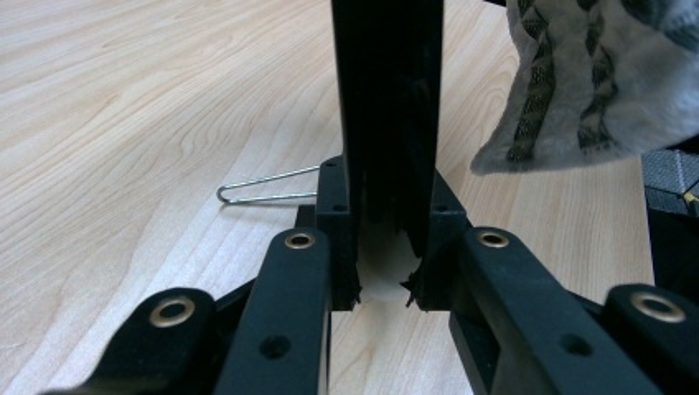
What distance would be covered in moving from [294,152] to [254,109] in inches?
2.08

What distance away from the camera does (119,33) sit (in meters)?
0.30

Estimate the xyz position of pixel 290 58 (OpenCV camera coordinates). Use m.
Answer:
(-0.051, -0.122, 0.310)

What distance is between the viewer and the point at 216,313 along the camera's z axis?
6.4 centimetres

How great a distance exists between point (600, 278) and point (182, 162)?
24.8 cm

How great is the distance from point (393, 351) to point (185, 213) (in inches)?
4.98

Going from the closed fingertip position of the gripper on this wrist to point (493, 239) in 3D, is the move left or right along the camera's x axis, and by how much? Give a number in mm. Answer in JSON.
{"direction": "right", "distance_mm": 28}

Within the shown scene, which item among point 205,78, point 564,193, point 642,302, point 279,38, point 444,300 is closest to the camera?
point 642,302

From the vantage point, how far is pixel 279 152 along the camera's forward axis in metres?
0.23

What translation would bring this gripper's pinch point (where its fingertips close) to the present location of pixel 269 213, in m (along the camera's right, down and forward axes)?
(-0.049, 0.013, 0.090)

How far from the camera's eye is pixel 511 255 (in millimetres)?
73

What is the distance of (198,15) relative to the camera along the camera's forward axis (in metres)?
0.34

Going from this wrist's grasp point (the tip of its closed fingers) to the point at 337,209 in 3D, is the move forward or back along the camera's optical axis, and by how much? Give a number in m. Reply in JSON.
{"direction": "back", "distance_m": 0.023}

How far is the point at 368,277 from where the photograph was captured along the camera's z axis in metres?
0.09

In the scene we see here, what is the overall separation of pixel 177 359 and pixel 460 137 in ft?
0.81

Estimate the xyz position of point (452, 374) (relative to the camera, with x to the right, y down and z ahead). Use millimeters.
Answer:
(44, 76, 152)

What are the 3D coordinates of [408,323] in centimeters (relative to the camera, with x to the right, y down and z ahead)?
(2.7, 5.8, 16.5)

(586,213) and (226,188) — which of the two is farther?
(586,213)

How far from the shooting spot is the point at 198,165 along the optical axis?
0.21 m

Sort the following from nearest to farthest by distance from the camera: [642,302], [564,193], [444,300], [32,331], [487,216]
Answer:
[642,302] < [444,300] < [32,331] < [487,216] < [564,193]

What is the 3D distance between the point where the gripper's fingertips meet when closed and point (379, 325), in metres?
0.08

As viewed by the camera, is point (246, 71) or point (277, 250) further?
point (246, 71)

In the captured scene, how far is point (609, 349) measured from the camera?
0.167 ft

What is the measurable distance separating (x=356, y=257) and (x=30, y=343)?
0.14m

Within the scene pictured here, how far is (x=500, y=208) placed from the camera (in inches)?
8.70

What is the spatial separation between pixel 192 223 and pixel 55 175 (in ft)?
0.28
